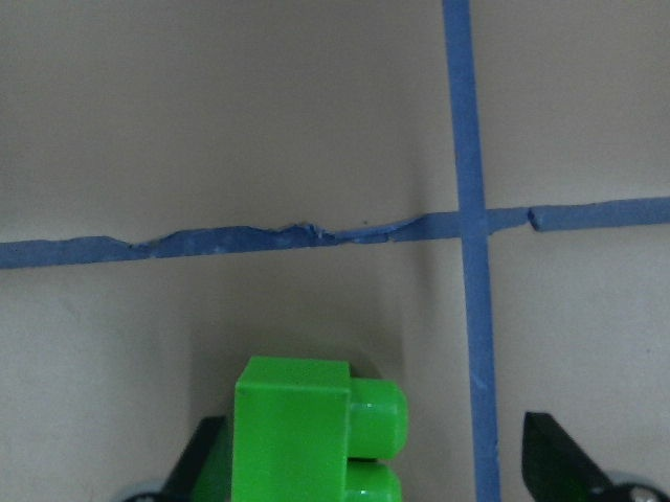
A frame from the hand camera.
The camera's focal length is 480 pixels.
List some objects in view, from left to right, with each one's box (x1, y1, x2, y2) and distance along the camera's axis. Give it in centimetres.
blue tape: [0, 212, 460, 269]; 18.5 cm
green toy block: [232, 357, 408, 502]; 15.6 cm
blue tape: [443, 0, 500, 502]; 18.4 cm
blue tape: [487, 208, 529, 235]; 18.4 cm
blue tape: [529, 198, 670, 232]; 18.3 cm

